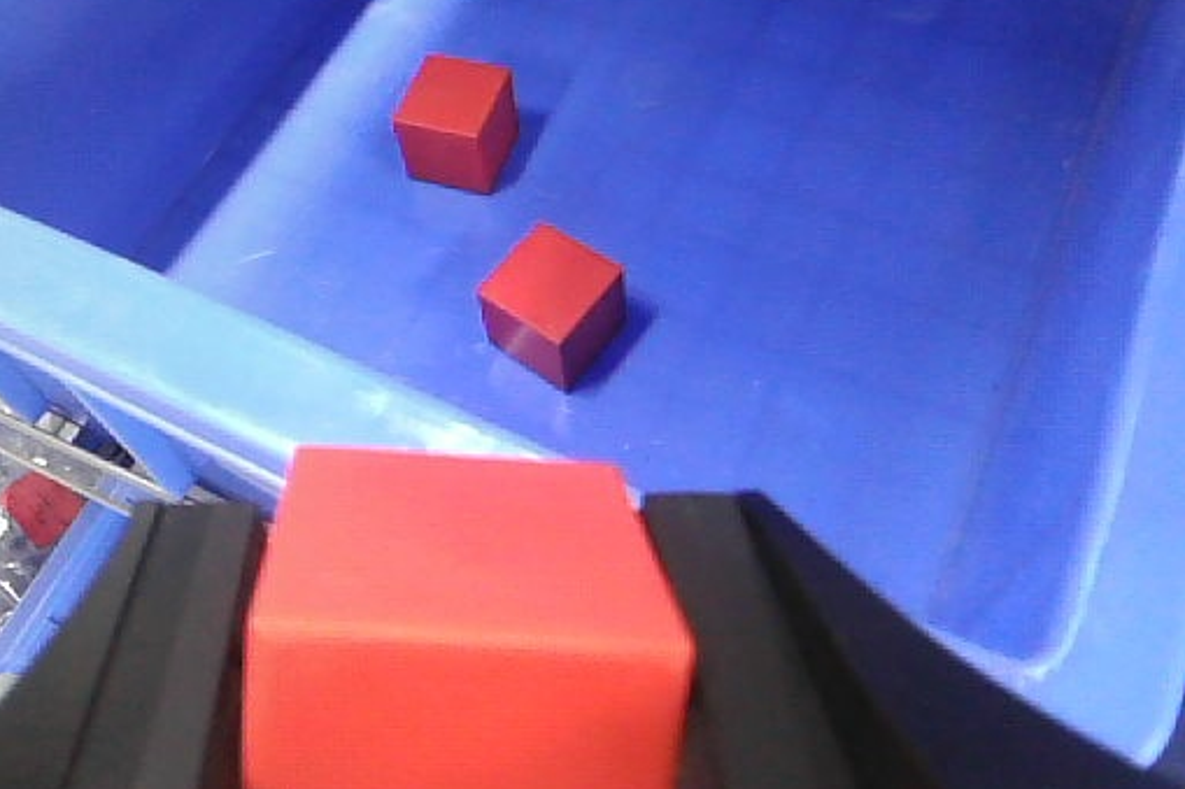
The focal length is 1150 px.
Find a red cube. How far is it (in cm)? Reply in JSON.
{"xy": [469, 636], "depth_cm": 8.4}
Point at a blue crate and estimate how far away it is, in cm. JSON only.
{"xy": [52, 289], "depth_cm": 23.7}
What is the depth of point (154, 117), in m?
0.443
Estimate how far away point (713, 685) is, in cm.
8.5
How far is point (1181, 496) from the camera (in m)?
0.180
